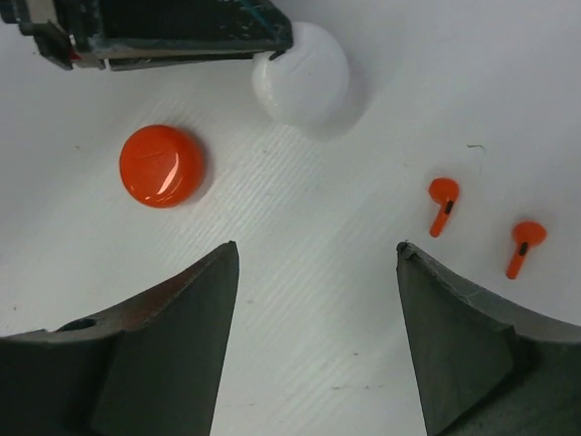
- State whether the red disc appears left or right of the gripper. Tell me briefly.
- Hmm, left.
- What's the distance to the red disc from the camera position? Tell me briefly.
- Looks like 22.3 centimetres.
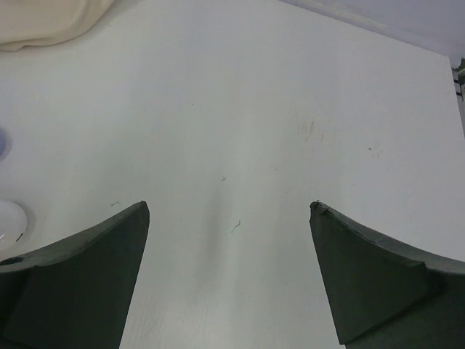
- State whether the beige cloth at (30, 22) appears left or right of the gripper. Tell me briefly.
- Hmm, left.
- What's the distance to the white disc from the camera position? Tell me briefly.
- Looks like 26.2 centimetres.
